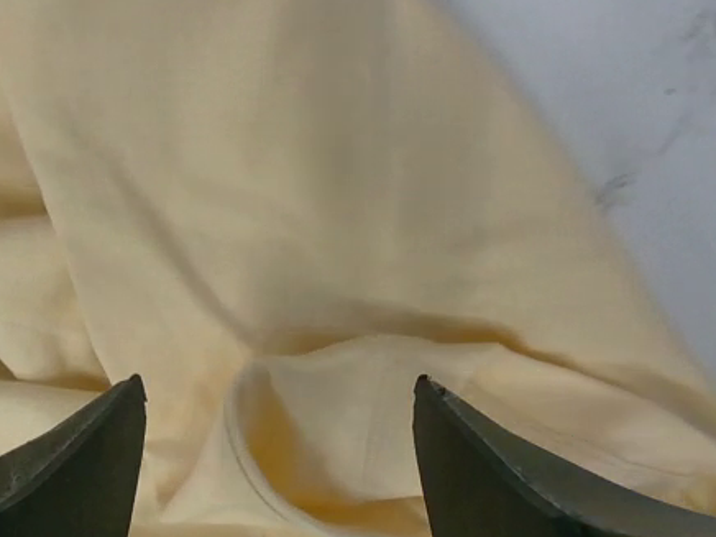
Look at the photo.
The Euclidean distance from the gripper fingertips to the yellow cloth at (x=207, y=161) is 7 cm.
